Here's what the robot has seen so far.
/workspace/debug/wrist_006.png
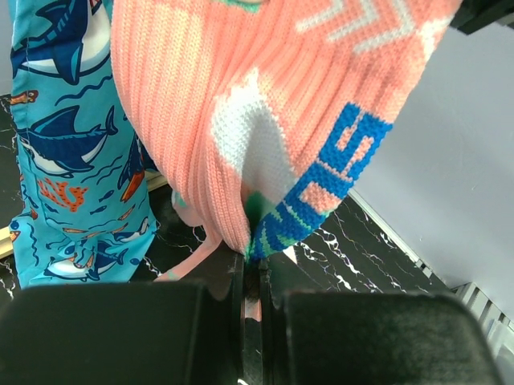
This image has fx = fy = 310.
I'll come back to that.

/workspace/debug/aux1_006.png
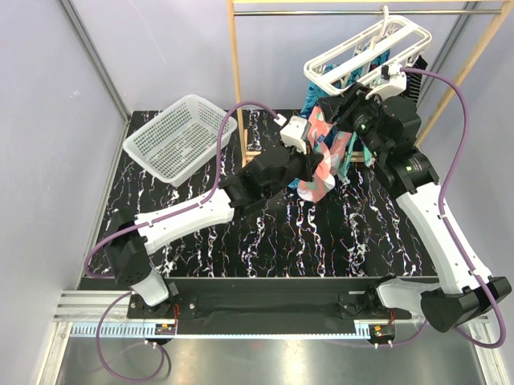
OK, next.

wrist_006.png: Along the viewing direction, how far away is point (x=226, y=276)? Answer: 3.4 inches
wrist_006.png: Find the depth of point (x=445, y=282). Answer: 25.1 inches
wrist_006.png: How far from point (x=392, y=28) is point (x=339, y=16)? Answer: 0.5 inches
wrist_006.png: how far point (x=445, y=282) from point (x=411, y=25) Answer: 27.8 inches
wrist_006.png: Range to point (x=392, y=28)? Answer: 2.7 inches
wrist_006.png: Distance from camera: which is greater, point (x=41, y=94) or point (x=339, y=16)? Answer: Point (x=41, y=94)
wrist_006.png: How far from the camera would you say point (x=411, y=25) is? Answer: 2.6 inches
